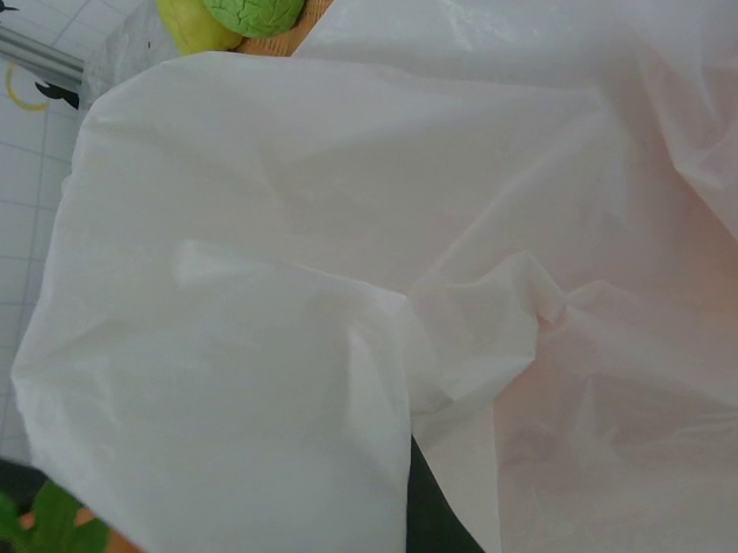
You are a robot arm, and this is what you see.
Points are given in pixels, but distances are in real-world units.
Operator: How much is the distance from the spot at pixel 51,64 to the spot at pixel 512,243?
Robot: 33.2 inches
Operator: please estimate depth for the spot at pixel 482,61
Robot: 9.0 inches
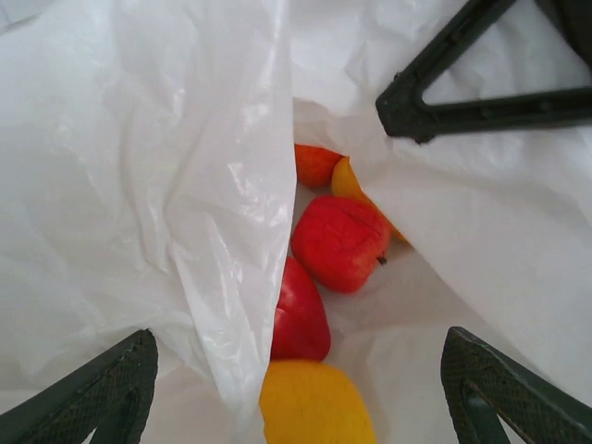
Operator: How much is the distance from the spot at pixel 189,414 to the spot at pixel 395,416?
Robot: 4.7 inches
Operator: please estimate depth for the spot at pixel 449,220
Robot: 5.9 inches
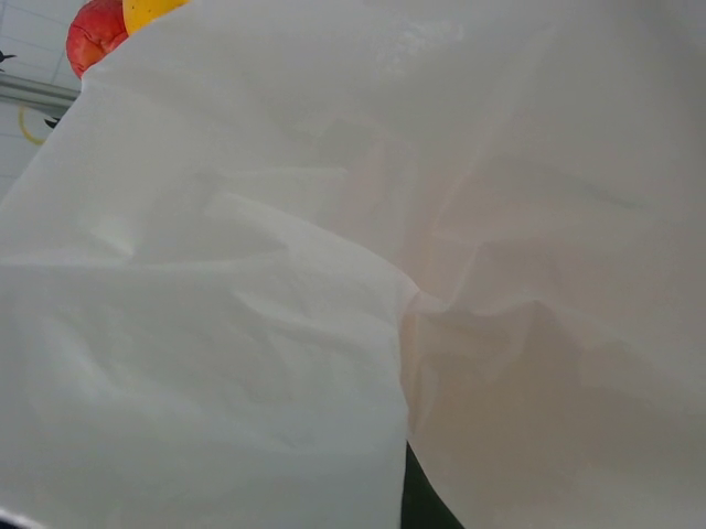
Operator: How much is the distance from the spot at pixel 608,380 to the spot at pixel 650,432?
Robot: 1.0 inches
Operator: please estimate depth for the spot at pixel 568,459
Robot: 7.4 inches
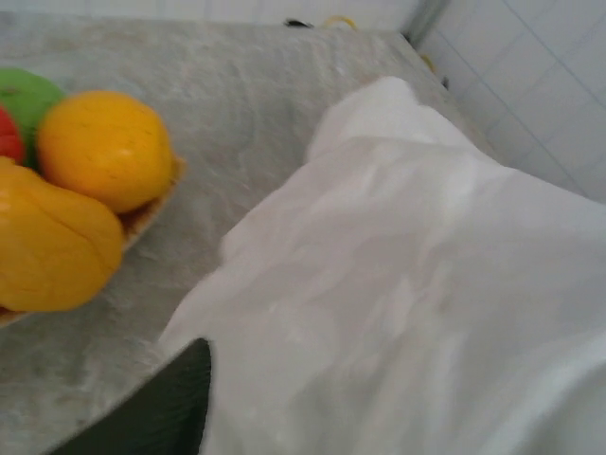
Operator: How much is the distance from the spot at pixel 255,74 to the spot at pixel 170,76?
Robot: 3.9 inches
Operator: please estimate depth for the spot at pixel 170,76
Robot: 15.3 inches
